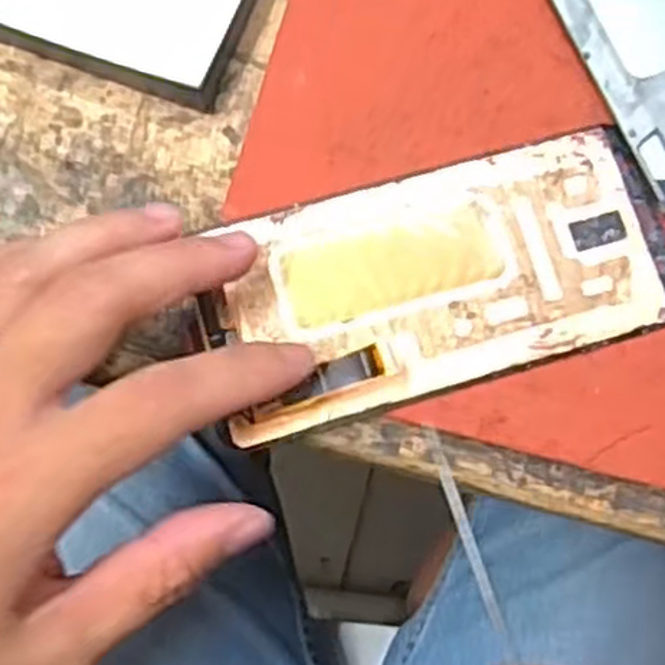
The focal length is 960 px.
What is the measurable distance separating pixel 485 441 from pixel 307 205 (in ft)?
0.31

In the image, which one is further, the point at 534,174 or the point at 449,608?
the point at 449,608

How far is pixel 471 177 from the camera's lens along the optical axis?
0.31 metres

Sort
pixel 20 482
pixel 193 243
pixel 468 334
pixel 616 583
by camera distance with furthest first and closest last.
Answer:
pixel 616 583 → pixel 468 334 → pixel 193 243 → pixel 20 482

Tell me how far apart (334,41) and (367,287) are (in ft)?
0.29

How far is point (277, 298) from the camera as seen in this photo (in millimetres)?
303

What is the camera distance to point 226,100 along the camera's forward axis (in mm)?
326

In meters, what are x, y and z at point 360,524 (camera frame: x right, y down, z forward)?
(0.029, 0.191, 0.970)

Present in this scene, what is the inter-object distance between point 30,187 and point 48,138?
1.7 centimetres

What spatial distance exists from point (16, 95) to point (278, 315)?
0.382ft

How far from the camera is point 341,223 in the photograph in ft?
1.01

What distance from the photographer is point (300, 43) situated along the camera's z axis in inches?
12.81

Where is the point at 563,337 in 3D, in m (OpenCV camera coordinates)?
(0.073, 0.002, 0.300)

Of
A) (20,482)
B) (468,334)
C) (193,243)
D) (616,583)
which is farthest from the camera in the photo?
(616,583)

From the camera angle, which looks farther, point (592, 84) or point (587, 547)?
point (587, 547)

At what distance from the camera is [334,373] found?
0.29m

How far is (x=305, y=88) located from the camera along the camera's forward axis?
12.64 inches

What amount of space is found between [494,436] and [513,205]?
2.97 inches

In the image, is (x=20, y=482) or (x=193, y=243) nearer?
(x=20, y=482)

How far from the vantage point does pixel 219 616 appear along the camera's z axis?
1.589ft

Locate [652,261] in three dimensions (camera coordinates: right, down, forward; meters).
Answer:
(0.104, -0.023, 0.305)

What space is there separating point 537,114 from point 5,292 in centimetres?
17.6

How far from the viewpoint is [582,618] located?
475mm
